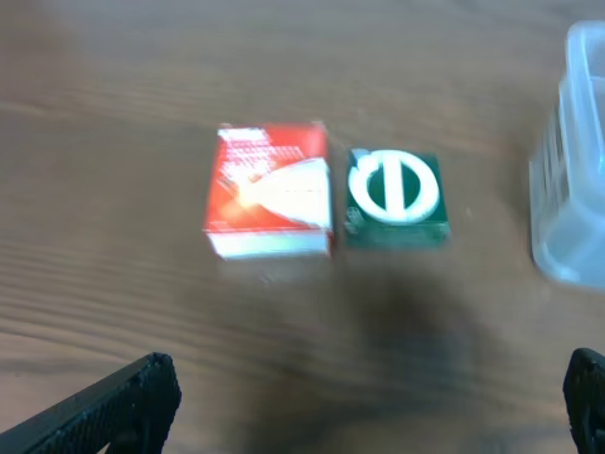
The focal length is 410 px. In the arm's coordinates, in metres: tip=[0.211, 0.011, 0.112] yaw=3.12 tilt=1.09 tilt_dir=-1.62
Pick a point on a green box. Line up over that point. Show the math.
Green box: at (396, 197)
Spot straight below the gripper: (344, 451)
Error right in the image ≈ 0.028 m
Error up in the image ≈ 0.137 m
Image right, in the arm's axes = (cos(yaw), sin(yaw)) = (cos(3.12), sin(3.12)) = (-1.000, 0.022)
Image up, in the arm's axes = (-sin(yaw), cos(yaw)) = (-0.022, -1.000)
Move = error right × image right + error up × image up = 0.028 × (-1.000, 0.022) + 0.137 × (-0.022, -1.000) = (-0.031, -0.136) m
Goal = tip + move = (0.211, 0.011) + (-0.031, -0.136) = (0.180, -0.125) m
Length of the move = √((-0.031)² + (-0.136)²) = 0.139 m
Lined up to begin with (within 0.02 m)? 0.139 ≥ 0.02, so no
